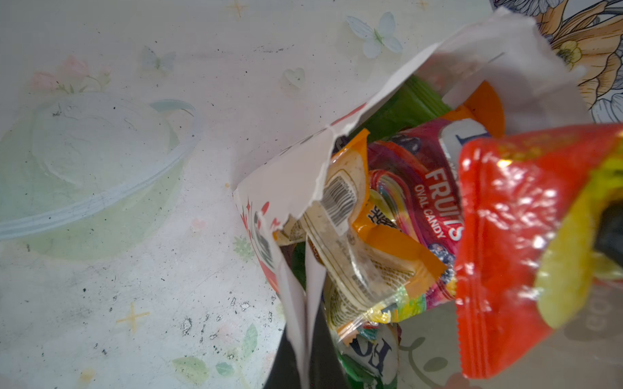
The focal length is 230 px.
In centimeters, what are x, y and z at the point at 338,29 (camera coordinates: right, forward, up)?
(4.7, 39.6, 27.4)

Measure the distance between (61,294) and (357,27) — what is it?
55.4 cm

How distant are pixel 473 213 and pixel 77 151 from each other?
1.286 ft

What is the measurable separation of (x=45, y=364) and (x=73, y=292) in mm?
68

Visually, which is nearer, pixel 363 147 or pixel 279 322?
pixel 363 147

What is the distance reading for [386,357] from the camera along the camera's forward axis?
0.550ft

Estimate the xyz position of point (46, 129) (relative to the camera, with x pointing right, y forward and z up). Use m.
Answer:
(-0.317, 0.263, 0.073)

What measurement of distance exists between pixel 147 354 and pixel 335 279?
0.294 meters

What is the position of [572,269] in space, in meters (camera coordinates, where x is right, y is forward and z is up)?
(0.078, 0.071, -0.021)

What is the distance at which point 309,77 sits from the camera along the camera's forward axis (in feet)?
1.207

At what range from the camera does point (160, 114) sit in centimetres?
29.9

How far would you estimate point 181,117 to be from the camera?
1.004ft

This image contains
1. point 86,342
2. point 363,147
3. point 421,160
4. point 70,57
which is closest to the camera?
point 363,147

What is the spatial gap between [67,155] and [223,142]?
17.8cm

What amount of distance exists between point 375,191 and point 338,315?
68 mm

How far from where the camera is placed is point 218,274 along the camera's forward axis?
0.298 m

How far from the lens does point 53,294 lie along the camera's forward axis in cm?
24.9

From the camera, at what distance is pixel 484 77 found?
0.464 ft

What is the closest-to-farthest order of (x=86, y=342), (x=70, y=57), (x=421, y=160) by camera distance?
(x=421, y=160)
(x=86, y=342)
(x=70, y=57)

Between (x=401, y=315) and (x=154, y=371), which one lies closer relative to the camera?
(x=401, y=315)

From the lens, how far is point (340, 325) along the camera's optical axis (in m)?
0.123

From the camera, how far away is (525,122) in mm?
141

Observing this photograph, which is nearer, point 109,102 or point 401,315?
point 401,315
